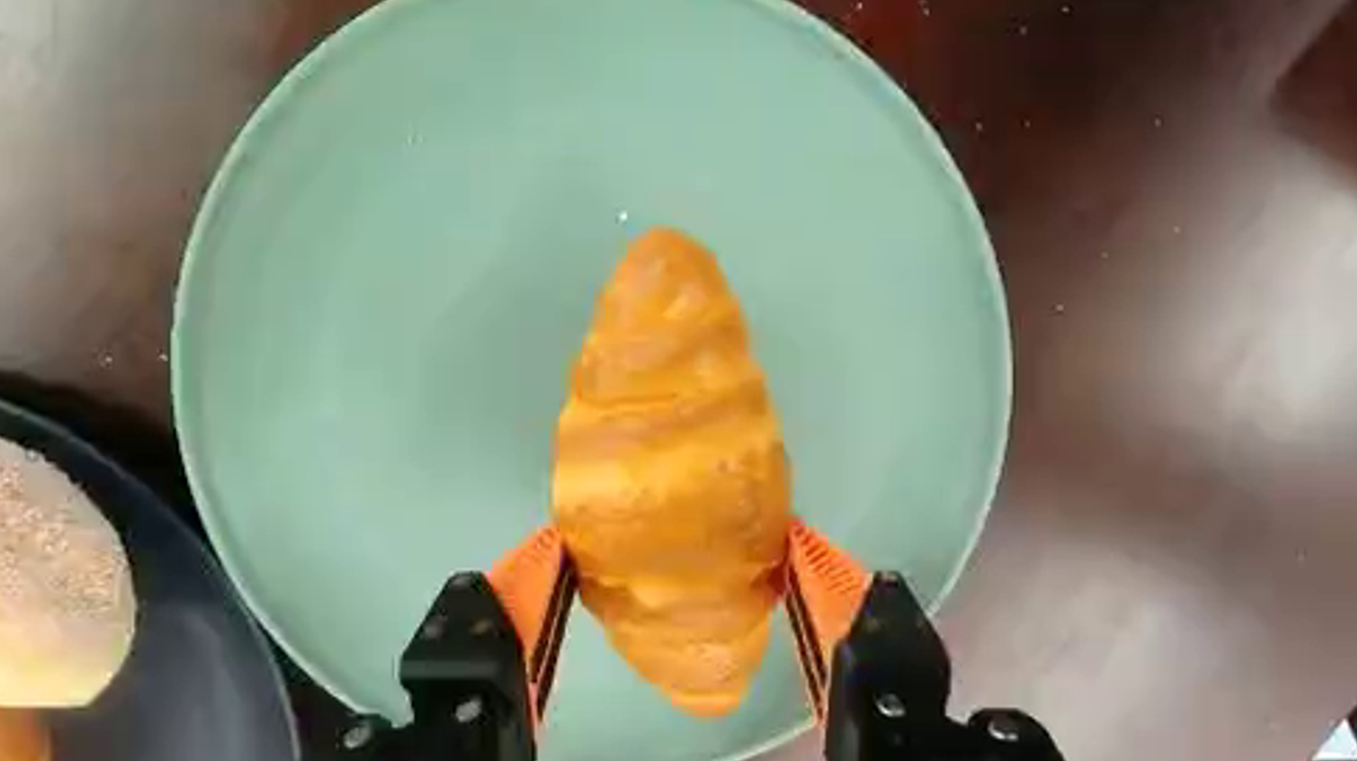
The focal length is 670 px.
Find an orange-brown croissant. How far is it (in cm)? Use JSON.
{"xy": [670, 496], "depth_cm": 16.0}
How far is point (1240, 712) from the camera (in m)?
0.247
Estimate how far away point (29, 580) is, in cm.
18.2
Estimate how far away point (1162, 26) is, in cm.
20.8
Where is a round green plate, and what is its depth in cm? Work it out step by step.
Pixel: (415, 225)
Opposite edges: (174, 400), (980, 221)
Size in the image = √((980 − 174)² + (400 − 221)²) = 826 px
Physical size ≈ 24.6 cm
Distance = focal length × physical size ÷ size in the image = 670 × 24.6 ÷ 826 = 20.0 cm
